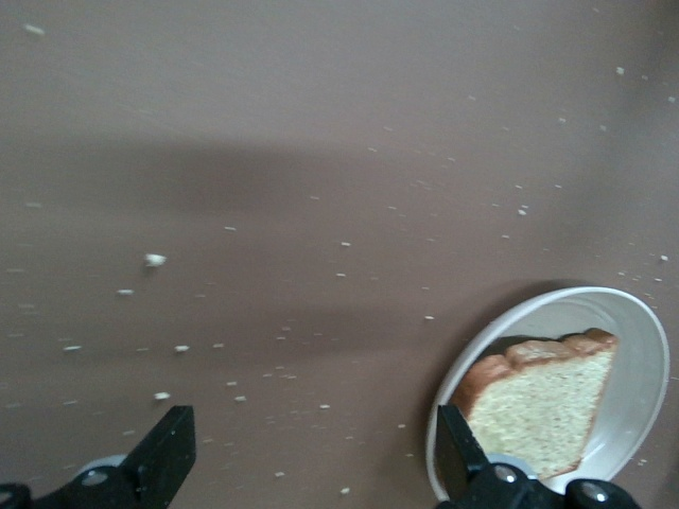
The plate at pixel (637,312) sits 10.9 in from the gripper's fingertips.
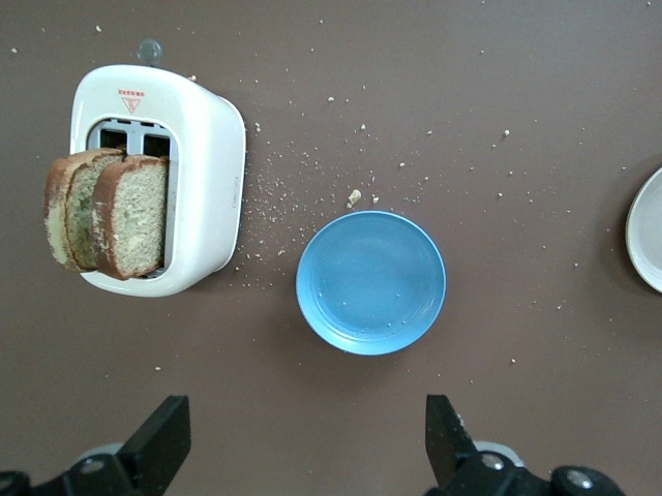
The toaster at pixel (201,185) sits 11.3 in from the gripper's fingertips.
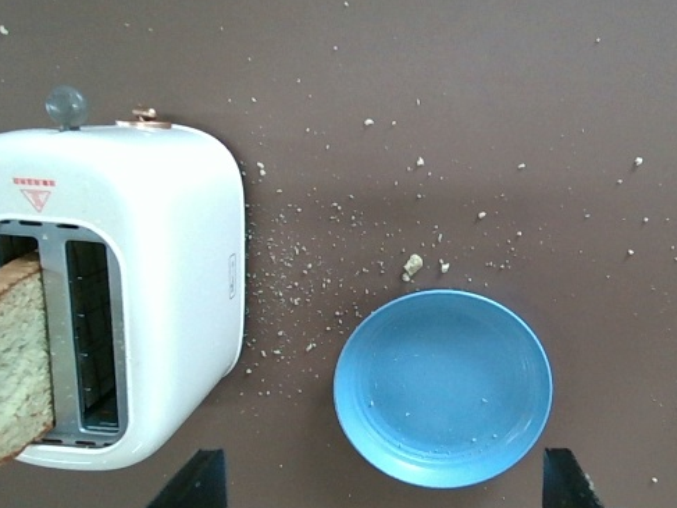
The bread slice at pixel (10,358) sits 10.7 in from the gripper's fingertips.
